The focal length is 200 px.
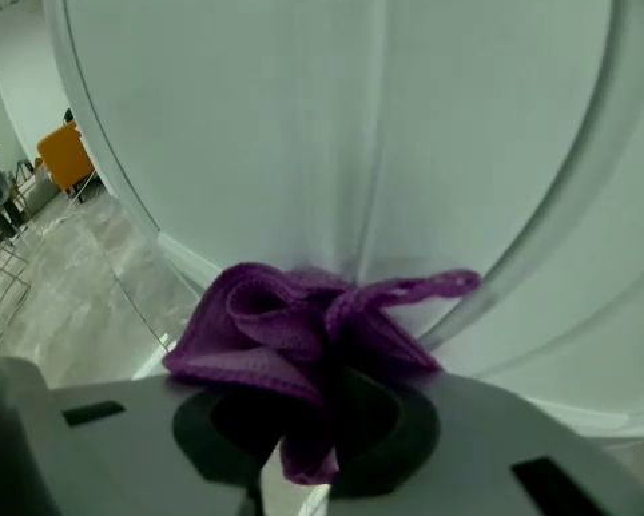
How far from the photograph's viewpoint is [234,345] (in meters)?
0.087

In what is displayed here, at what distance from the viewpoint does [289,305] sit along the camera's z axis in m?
0.096

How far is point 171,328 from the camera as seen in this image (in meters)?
0.384

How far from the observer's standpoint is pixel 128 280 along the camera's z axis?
1.516 feet

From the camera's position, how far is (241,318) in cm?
8.9

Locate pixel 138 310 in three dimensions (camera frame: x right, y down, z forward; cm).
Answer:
(-47.8, 14.7, 40.3)

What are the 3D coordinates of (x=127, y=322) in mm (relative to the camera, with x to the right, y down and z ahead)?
(-497, 177, 379)

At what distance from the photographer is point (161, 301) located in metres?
0.425

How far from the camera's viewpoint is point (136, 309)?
0.405 m

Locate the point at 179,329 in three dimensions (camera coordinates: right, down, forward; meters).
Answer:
(-0.320, 0.168, 0.385)

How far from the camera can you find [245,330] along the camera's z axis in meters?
0.090

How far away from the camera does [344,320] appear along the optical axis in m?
0.096
